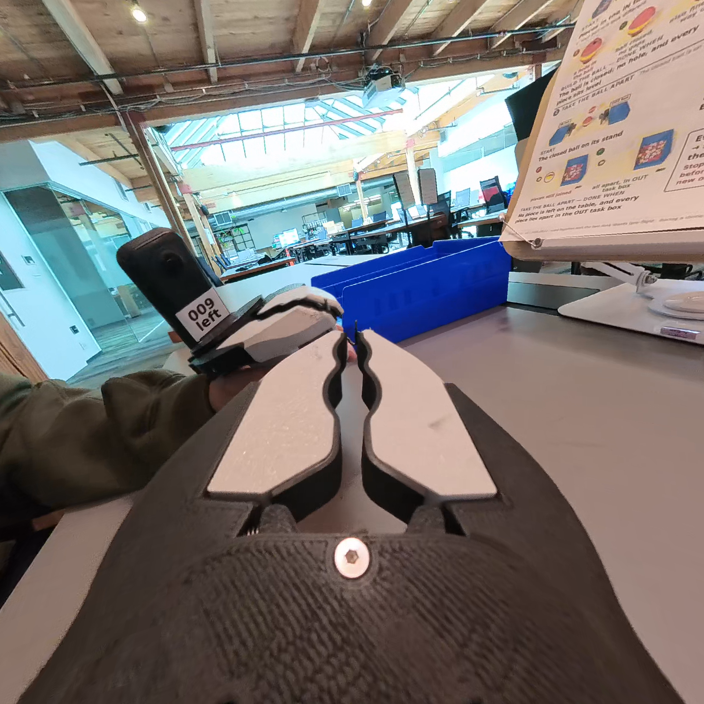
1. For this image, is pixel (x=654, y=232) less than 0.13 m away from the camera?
No.
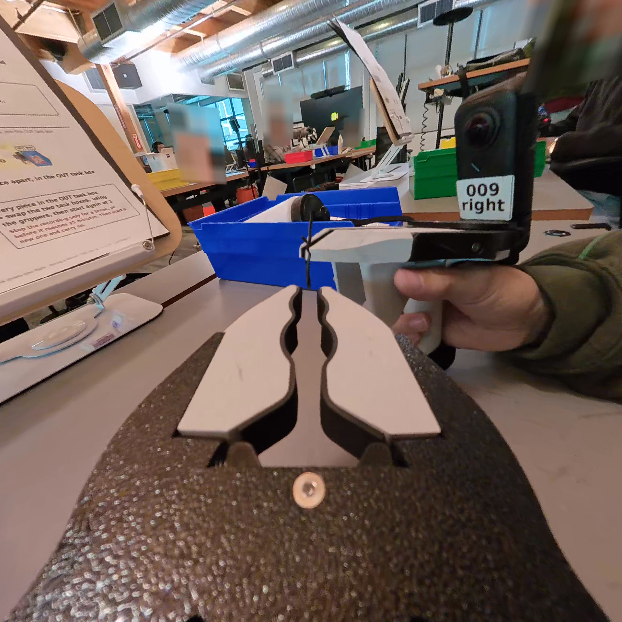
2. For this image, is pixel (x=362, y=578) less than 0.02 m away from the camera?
No.
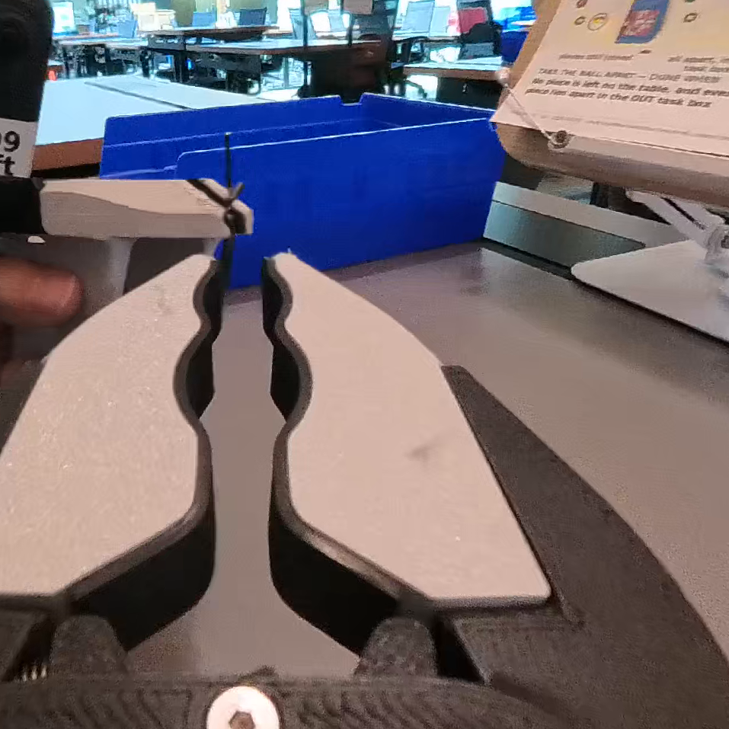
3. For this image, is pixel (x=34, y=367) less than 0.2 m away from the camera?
Yes.
